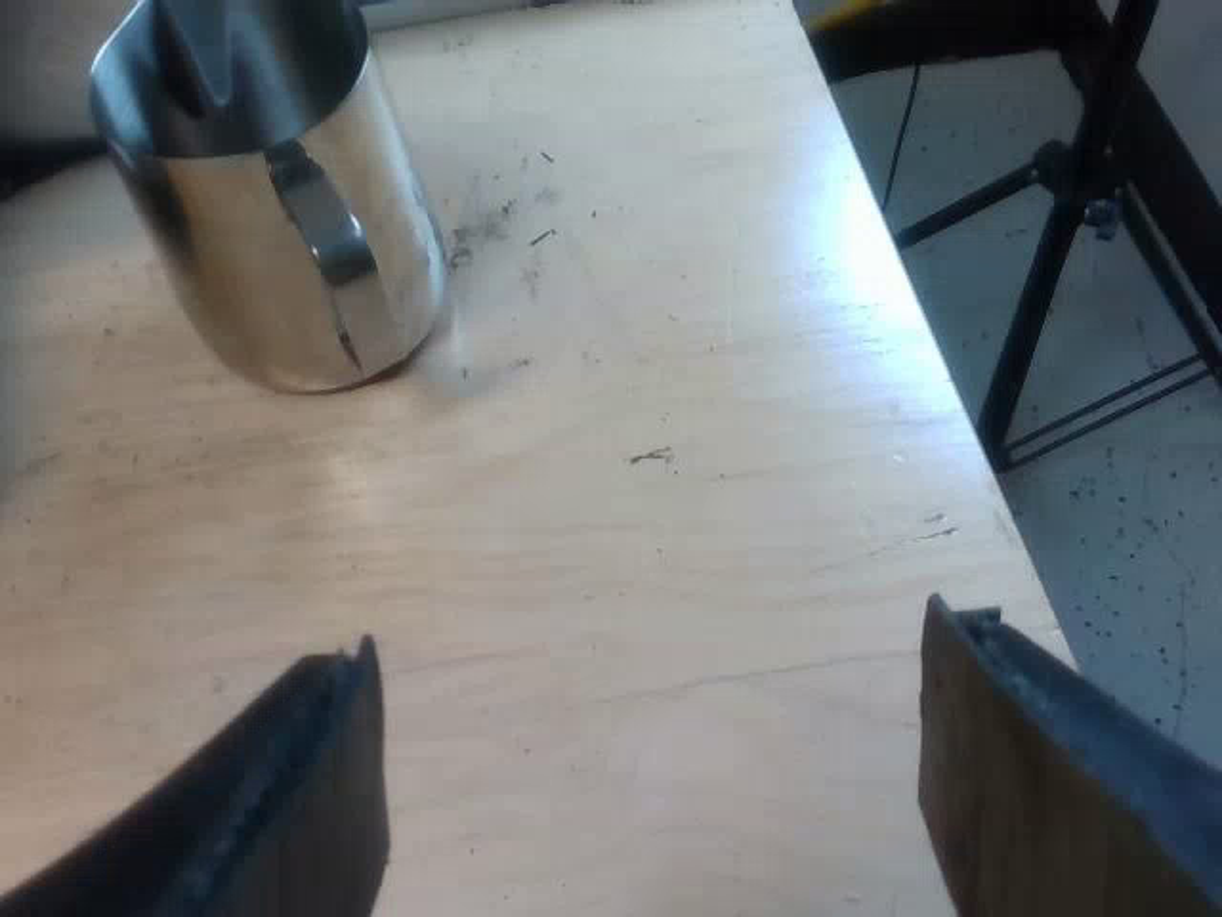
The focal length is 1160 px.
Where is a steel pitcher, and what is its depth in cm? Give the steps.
Pixel: (270, 209)
Edge pixels: (150, 227), (402, 139)
Size in the image = √((402 - 150)² + (227 - 139)²) = 267 px
True size ≈ 6.9 cm
Depth = focal length · true size / size in the image = 1160 · 6.9 / 267 = 30.0 cm
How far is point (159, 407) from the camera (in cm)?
34.9
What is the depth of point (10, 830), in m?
0.281
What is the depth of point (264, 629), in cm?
30.7
